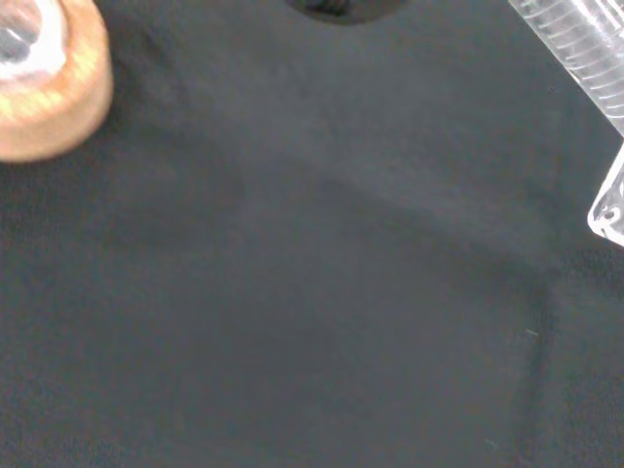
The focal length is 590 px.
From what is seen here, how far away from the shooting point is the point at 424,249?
28.7 centimetres

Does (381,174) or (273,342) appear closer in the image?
(273,342)

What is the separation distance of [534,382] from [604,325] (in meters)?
0.05

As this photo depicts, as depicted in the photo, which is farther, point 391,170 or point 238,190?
point 391,170

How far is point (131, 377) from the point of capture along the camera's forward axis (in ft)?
0.76

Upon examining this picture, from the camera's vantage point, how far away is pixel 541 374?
27.9 centimetres

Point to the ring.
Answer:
(44, 97)

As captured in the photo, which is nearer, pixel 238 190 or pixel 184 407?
pixel 184 407

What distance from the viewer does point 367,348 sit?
0.26 m

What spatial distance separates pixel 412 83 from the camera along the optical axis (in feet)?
1.05

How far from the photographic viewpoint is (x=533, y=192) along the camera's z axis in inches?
12.45

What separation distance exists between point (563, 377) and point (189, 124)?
21.0cm

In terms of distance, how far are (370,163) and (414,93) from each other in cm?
5.3

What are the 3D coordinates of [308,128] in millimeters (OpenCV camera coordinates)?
(-3, -53, 293)

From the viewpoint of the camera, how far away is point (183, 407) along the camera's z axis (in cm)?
23.3

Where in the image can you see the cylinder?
(581, 48)

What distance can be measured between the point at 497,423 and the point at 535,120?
16.9 cm

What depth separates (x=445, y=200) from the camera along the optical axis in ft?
0.98

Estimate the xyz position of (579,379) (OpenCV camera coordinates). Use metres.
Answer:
(0.125, 0.068, 0.283)
